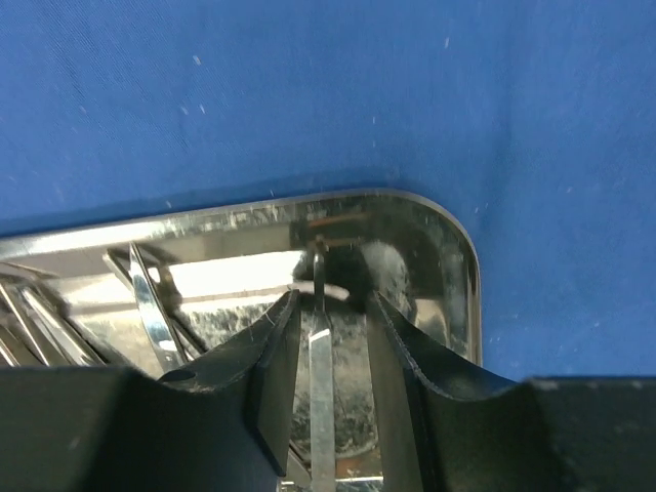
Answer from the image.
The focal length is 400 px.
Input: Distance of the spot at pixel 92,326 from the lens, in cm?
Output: About 16.4 cm from the camera.
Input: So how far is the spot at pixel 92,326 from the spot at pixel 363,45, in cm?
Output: They're about 14.9 cm apart.
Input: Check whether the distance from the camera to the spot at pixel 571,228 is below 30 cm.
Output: yes
